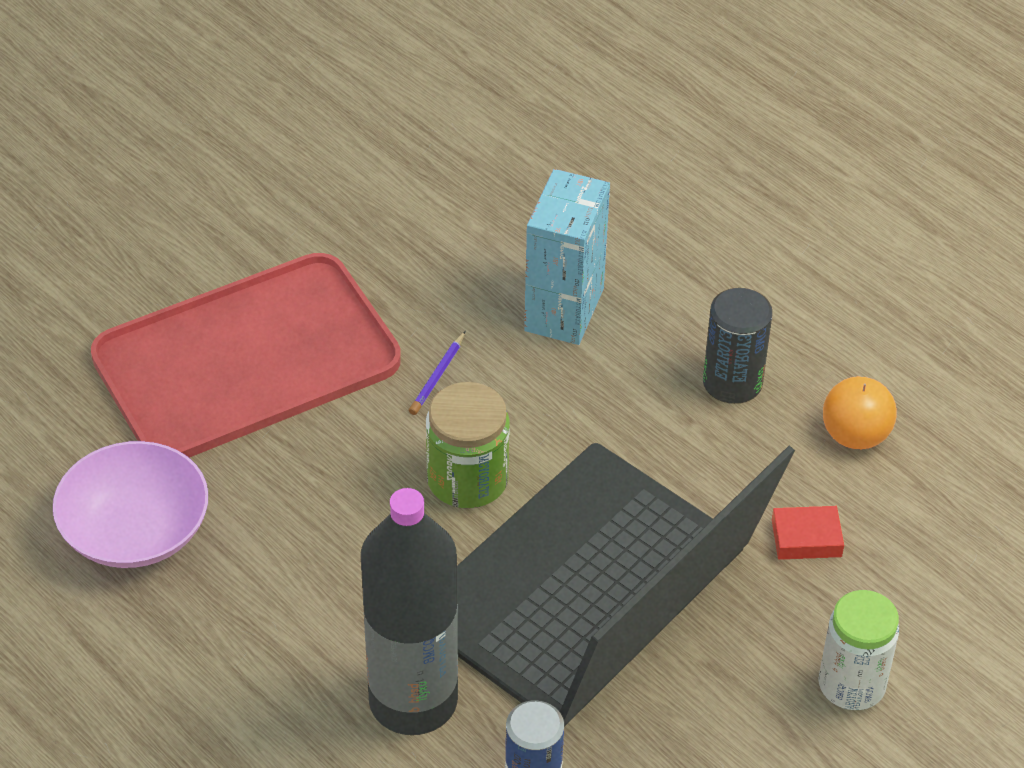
1. I want to know how far the jar at column 859, row 650 is from the camera. I need it in m.
about 2.30 m
2. is the can at column 737, row 345 further away than 6 m from cam
no
3. Give the depth of the box at column 566, row 256 relative to the camera. I need it in m.
about 2.59 m
4. Which is closer to the camera if you compare the laptop at column 592, row 572 and pixel column 859, row 144?
the laptop at column 592, row 572
5. Distance, the can at column 737, row 345 to the laptop at column 592, row 572? I need it in m.
about 0.30 m
